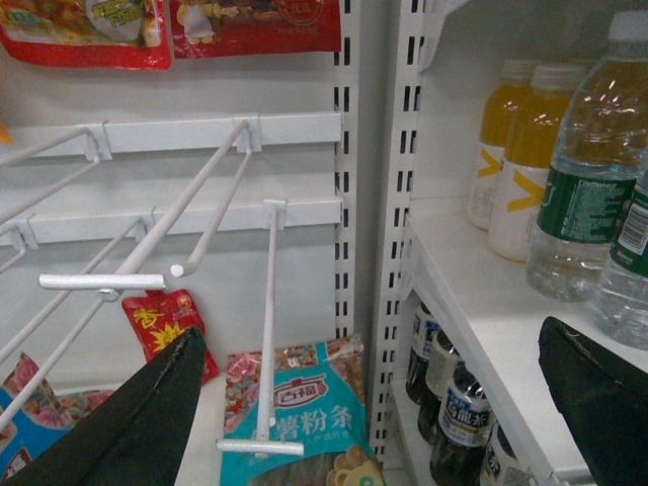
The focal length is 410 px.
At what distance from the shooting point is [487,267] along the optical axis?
42.2 cm

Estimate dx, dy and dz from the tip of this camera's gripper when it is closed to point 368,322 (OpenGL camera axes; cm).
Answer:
(4.6, -8.9, -55.2)

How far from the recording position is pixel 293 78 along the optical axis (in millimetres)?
425

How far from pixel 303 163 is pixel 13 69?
0.954 ft

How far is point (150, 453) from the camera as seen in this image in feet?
0.244

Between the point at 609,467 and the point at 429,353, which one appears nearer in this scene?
the point at 609,467

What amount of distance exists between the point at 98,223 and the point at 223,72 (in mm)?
215

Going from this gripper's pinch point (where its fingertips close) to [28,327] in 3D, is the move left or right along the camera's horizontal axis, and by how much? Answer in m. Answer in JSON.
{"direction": "left", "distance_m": 0.256}

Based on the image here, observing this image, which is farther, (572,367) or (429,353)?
(429,353)

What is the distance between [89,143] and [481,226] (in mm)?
434

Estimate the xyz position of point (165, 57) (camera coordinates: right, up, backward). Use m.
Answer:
(-0.151, 0.177, -0.363)

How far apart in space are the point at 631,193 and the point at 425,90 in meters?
0.237

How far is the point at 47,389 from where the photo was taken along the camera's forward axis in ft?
1.250

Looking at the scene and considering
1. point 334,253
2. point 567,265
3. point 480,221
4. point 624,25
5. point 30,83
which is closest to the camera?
point 624,25

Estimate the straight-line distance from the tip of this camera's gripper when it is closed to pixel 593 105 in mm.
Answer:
300

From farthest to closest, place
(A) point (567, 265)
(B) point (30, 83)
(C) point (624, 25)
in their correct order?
1. (B) point (30, 83)
2. (A) point (567, 265)
3. (C) point (624, 25)

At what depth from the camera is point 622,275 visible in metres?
0.302

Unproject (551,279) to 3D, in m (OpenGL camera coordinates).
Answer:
(0.198, -0.025, -0.368)

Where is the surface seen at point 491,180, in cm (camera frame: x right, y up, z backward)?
(17.4, 8.0, -44.6)

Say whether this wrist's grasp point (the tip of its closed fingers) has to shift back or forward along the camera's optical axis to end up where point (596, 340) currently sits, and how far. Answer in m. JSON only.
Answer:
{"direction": "forward", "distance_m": 0.225}

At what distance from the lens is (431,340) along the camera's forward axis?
551 mm

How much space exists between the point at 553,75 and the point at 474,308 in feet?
0.701

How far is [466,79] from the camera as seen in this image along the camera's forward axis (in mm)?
451

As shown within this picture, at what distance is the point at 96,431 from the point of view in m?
0.066

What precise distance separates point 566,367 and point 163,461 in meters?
0.087

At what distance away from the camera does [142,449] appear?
0.235 ft
